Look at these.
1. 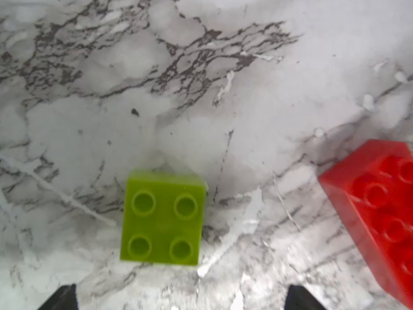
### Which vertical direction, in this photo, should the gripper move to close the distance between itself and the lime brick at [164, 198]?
Up.

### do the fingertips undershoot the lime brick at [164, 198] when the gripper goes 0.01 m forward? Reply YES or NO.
YES.

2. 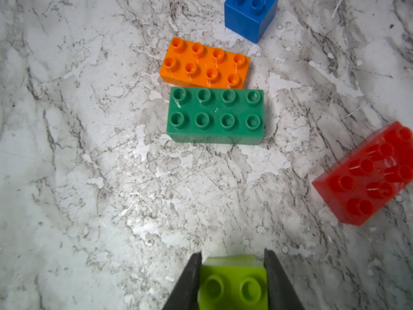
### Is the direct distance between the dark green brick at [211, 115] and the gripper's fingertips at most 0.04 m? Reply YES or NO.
NO.

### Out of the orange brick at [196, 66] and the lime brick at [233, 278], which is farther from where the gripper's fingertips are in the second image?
The orange brick.

